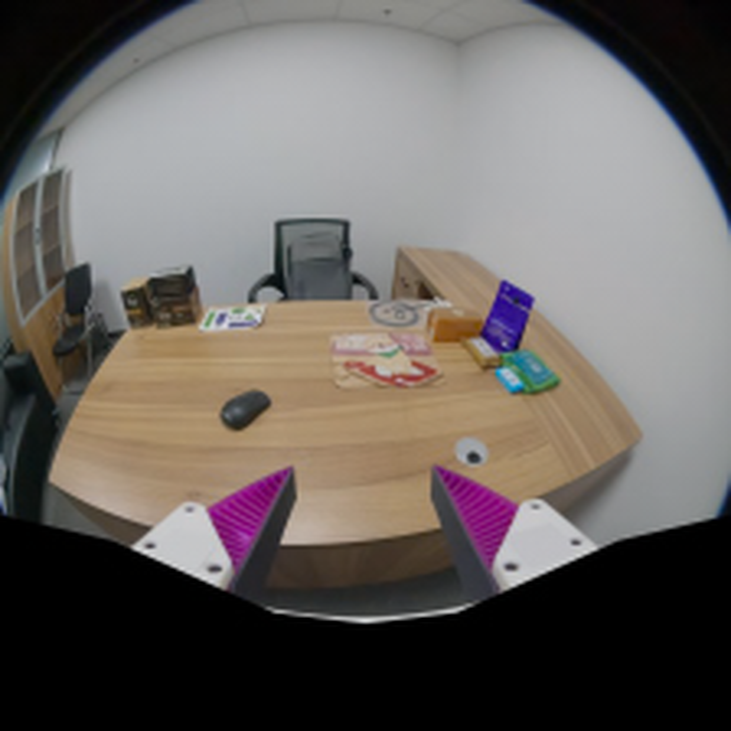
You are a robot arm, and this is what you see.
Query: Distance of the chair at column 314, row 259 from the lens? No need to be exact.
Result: The estimated depth of the chair at column 314, row 259 from the camera is 1389 mm.
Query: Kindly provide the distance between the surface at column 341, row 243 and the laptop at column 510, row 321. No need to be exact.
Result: The straight-line distance between the surface at column 341, row 243 and the laptop at column 510, row 321 is 1022 mm.
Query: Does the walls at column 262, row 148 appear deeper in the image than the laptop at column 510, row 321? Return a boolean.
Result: true
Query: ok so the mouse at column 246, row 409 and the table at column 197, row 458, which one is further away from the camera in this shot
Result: When the mouse at column 246, row 409 and the table at column 197, row 458 are compared by camera distance, the farther is the mouse.
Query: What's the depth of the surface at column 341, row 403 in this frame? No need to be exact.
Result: The surface at column 341, row 403 lies at roughly 569 mm from the camera.
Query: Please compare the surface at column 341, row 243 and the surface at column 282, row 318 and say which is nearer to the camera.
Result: Between the surface at column 341, row 243 and the surface at column 282, row 318, the lens is nearest to the surface at column 282, row 318.
